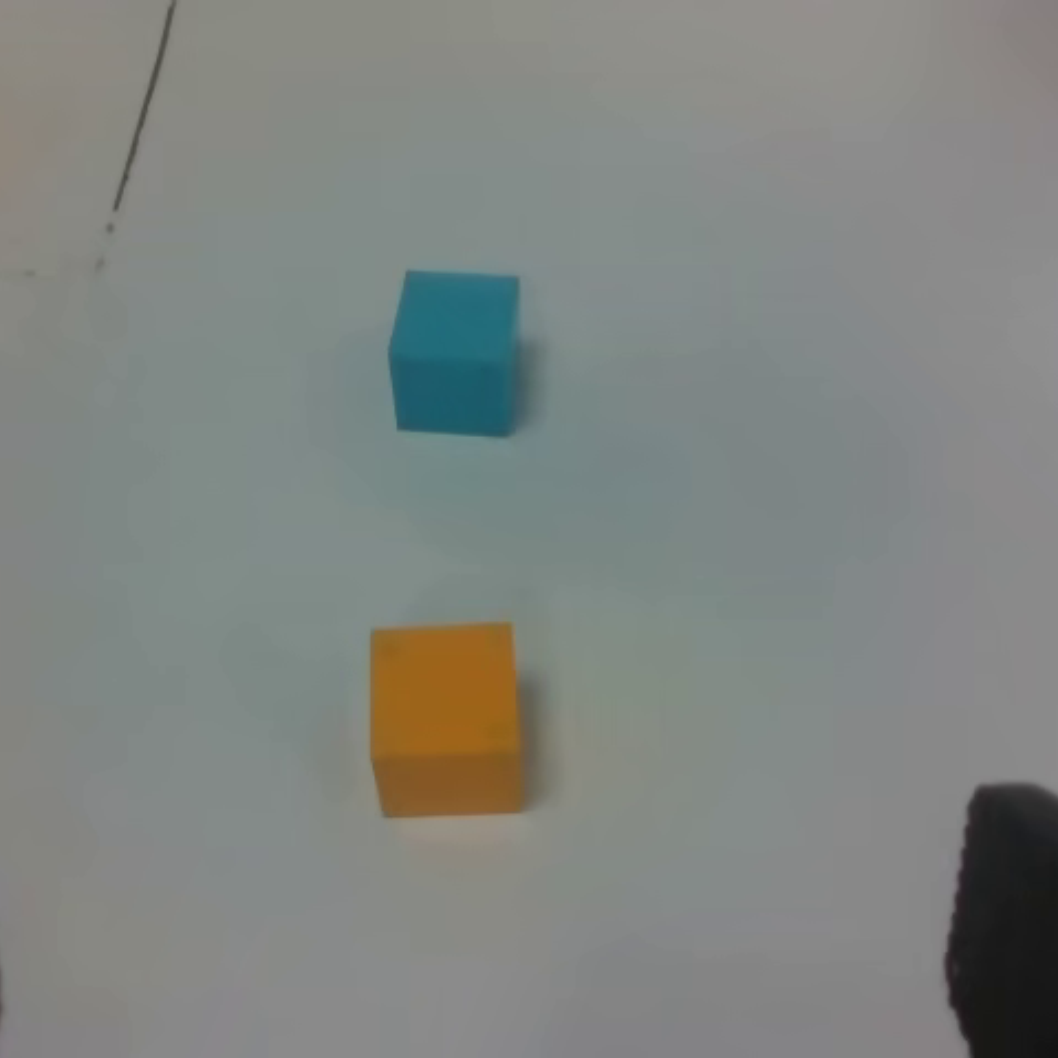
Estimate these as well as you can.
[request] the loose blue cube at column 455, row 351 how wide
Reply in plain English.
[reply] The width across the loose blue cube at column 455, row 351 works out to 4.3 cm.
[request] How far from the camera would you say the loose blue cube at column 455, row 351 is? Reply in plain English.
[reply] The camera depth at the loose blue cube at column 455, row 351 is 44.5 cm.
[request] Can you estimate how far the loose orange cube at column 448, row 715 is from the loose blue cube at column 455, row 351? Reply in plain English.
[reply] The vector from the loose blue cube at column 455, row 351 to the loose orange cube at column 448, row 715 has a length of 13.7 cm.
